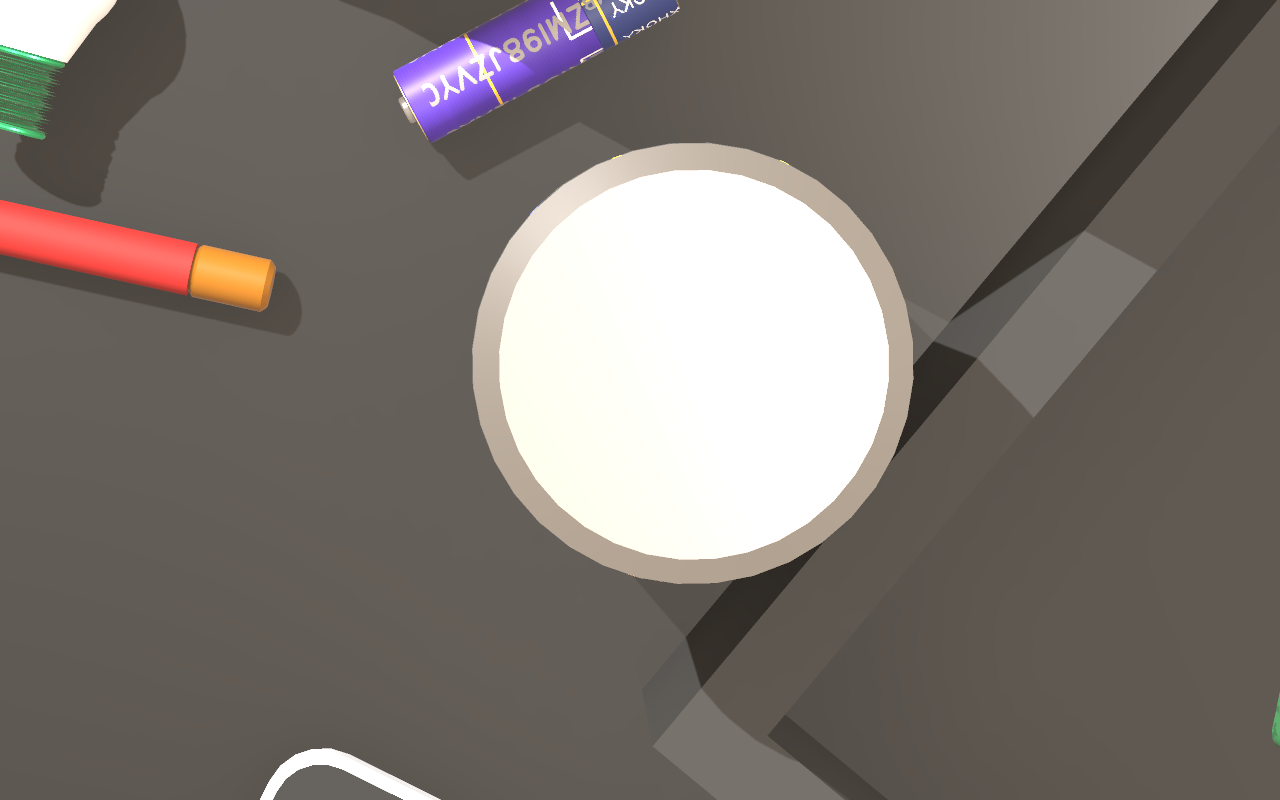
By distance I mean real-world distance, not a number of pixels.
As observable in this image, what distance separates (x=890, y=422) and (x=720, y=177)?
4.4 centimetres

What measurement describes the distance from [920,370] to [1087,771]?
0.263 ft

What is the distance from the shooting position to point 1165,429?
2.390 ft

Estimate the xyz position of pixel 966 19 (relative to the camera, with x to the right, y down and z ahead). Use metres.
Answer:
(0.058, -0.068, 0.727)

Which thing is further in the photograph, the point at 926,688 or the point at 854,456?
the point at 926,688

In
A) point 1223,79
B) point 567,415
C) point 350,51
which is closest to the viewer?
point 567,415

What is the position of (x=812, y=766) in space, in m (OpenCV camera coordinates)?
(0.028, 0.060, 0.670)

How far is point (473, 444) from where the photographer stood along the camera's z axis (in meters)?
0.729

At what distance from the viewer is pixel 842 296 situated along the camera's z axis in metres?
0.607

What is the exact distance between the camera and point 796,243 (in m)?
0.606

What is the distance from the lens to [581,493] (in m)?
0.607

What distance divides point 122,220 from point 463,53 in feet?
0.225

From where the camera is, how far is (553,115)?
726 millimetres

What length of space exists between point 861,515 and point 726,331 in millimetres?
61

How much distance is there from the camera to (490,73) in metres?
0.711

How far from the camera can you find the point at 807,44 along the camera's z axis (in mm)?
726

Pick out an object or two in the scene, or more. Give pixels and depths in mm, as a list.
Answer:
- can [692, 363]: 607 mm

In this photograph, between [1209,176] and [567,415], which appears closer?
[567,415]
